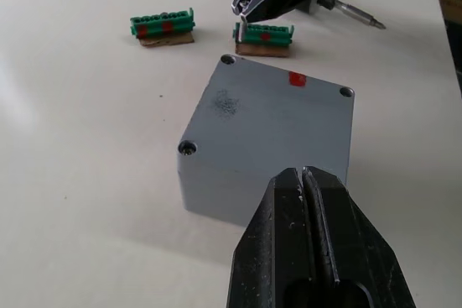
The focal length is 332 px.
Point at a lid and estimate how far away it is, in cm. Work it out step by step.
Location: (271, 116)
Endpoints: (197, 105), (349, 146)
Size in pixels = √((349 − 197)² + (146 − 105)²) = 157 px
True size ≈ 7.8 cm
Depth = focal length × true size / size in pixels = 332 × 7.8 / 157 = 16.5 cm
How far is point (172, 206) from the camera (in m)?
0.190
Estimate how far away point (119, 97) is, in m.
0.229
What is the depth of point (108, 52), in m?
0.251
